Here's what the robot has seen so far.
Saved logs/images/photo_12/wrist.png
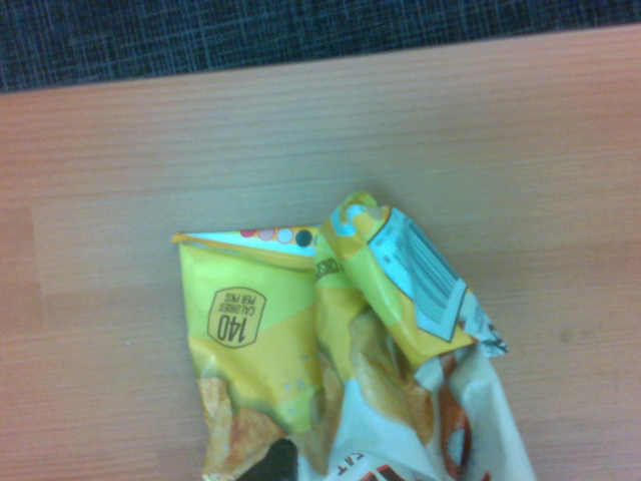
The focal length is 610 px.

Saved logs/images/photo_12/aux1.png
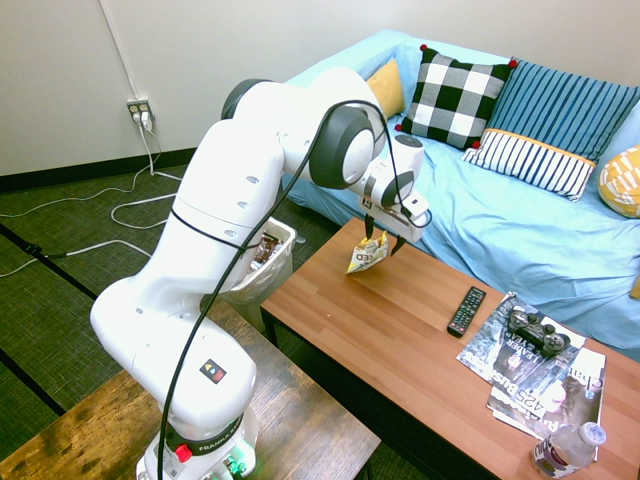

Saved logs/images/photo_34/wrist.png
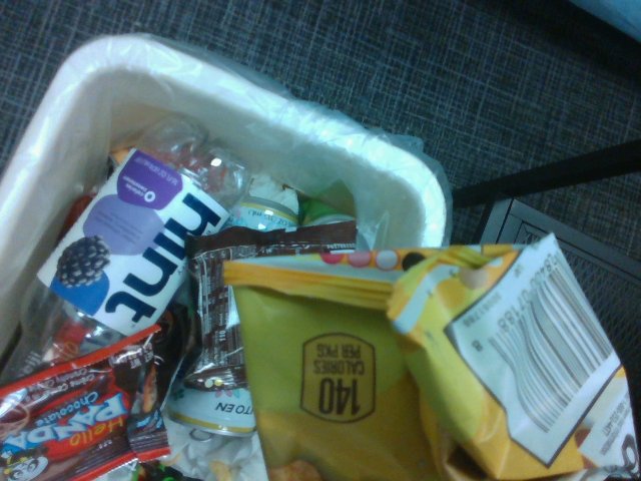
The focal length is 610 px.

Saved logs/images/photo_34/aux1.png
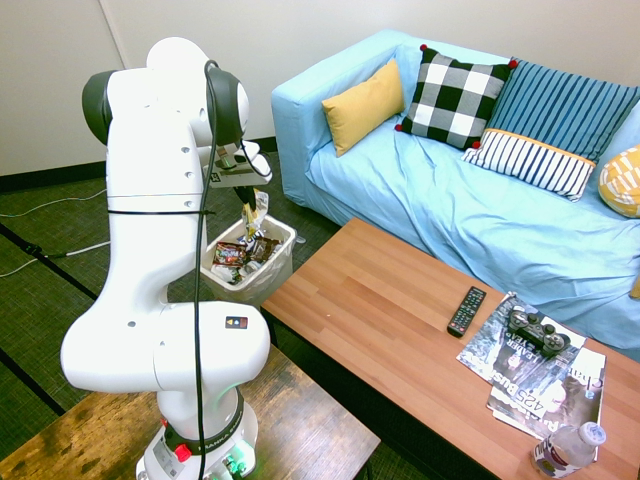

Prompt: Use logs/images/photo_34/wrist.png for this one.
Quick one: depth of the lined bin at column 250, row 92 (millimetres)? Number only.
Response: 334

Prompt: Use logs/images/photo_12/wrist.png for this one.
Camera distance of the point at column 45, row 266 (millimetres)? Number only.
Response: 196

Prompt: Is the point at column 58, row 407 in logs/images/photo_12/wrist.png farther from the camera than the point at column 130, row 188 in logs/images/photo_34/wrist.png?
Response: No.

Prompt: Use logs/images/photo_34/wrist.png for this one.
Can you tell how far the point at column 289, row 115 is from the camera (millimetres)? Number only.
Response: 339

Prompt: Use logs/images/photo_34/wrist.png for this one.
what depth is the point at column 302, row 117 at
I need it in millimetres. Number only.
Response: 340

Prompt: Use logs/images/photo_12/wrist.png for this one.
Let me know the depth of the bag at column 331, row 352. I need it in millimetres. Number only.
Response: 156

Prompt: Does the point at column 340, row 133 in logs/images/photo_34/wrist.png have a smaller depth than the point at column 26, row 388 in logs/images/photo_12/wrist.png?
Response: No.

